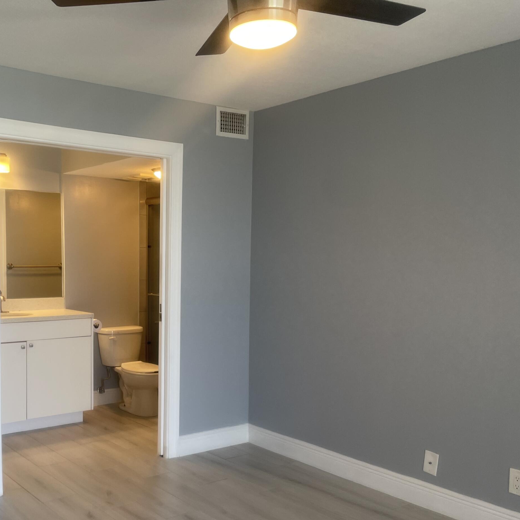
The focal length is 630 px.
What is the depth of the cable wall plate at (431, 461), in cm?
350.7
